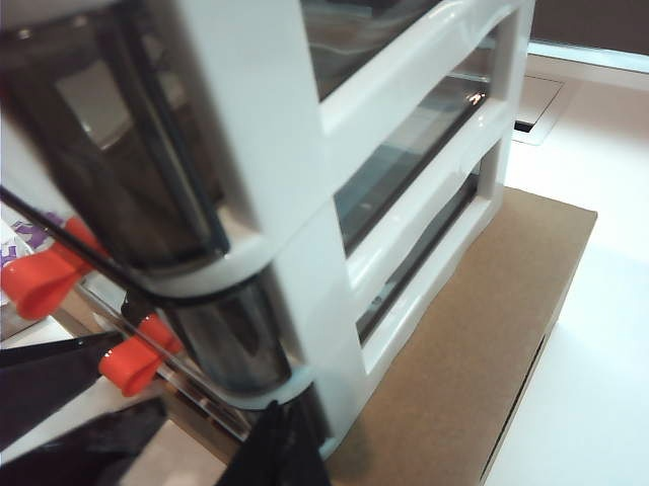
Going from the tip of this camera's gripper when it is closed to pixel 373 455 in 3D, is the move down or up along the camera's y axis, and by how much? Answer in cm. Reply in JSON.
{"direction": "down", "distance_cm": 3.4}

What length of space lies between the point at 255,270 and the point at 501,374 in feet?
0.395

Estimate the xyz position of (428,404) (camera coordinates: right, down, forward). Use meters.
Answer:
(0.035, 0.058, 0.164)

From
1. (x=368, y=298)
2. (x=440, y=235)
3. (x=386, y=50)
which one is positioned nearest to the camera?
(x=386, y=50)

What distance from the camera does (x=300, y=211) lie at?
8.9cm

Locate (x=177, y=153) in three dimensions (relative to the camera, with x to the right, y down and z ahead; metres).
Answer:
(-0.023, -0.013, 0.068)

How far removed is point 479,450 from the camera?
0.501 feet

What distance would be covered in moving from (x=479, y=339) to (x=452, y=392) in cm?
2.5

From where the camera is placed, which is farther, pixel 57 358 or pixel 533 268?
pixel 533 268

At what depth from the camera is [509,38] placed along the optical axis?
0.151 meters

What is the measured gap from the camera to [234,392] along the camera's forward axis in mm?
109

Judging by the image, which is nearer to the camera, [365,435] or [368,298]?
[368,298]

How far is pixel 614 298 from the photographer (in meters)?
0.287

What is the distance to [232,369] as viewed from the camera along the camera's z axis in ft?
0.334

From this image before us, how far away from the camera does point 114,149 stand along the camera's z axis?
0.067 meters

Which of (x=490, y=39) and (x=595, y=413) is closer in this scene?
(x=490, y=39)

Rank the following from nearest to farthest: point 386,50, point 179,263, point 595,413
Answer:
point 179,263
point 386,50
point 595,413

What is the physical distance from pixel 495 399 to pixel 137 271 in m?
0.133

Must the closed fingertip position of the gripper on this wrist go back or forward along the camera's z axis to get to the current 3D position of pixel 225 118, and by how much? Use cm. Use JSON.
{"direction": "back", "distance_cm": 2.9}

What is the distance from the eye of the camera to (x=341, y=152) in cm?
9.3

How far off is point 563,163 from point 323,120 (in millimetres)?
350

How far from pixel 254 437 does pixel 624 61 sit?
530mm

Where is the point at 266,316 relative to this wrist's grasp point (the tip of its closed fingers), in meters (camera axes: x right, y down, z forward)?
(-0.005, -0.021, 0.002)

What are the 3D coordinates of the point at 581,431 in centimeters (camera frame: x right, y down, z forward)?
(12.9, 9.8, 23.7)

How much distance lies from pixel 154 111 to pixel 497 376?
0.150 m

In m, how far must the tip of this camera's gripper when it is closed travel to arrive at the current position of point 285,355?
0.018

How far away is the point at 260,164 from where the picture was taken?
76 millimetres
